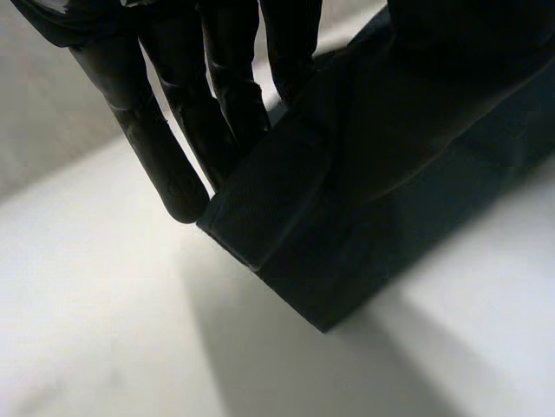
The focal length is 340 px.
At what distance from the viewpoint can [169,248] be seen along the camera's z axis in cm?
25.9

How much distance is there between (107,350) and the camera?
0.669ft

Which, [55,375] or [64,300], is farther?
[64,300]

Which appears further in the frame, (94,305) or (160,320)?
(94,305)

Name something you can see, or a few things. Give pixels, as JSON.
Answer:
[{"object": "garment", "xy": [372, 173]}]

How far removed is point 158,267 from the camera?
9.70 inches

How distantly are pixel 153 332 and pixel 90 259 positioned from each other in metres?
0.129

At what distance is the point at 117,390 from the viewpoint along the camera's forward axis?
181 mm

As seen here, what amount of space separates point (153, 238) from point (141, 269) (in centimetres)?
3.4

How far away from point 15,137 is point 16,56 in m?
0.137

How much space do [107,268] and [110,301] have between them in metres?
0.041

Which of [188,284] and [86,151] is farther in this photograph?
[86,151]

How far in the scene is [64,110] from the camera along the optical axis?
620mm

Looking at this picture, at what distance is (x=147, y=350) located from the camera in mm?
194

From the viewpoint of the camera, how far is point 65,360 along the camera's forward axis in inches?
8.22

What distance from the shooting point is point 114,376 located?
0.617 feet

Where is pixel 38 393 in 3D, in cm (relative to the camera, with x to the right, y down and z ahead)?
(-14.0, 10.7, 19.7)

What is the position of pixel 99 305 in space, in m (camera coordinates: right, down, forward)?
(-0.126, 0.066, 0.238)
